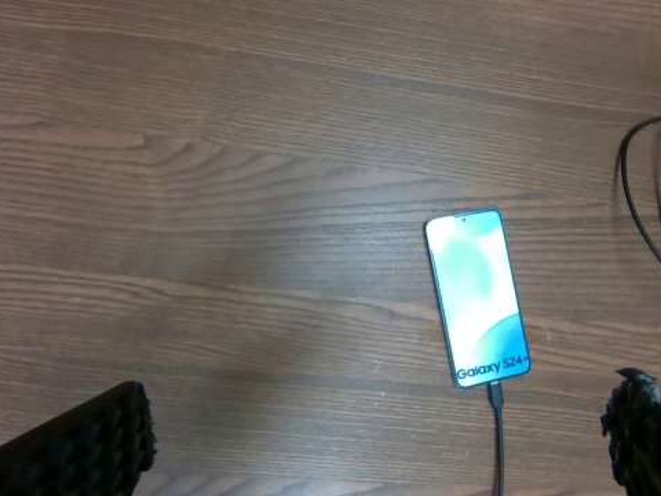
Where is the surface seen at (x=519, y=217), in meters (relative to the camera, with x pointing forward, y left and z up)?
(0.421, -0.184, 0.030)

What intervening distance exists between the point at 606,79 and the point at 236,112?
373mm

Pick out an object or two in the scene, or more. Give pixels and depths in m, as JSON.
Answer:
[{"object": "phone", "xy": [477, 298], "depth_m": 0.405}]

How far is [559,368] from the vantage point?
16.33 inches

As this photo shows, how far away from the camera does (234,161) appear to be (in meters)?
0.41

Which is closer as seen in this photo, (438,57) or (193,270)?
(193,270)

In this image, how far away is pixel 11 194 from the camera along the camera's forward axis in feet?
1.28

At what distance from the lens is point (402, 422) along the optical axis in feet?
1.32

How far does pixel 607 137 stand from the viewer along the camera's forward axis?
434 mm

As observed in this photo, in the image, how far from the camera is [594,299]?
42.2cm

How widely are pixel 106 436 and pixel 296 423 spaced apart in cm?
33.7

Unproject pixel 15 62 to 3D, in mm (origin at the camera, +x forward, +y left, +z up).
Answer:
(397, 264, 156)

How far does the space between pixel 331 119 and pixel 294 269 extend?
142 millimetres

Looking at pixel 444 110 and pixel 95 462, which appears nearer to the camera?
pixel 95 462

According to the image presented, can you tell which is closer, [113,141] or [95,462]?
[95,462]

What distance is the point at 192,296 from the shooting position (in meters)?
0.40

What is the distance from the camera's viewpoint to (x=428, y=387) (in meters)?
0.41

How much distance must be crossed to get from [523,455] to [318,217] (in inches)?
11.64
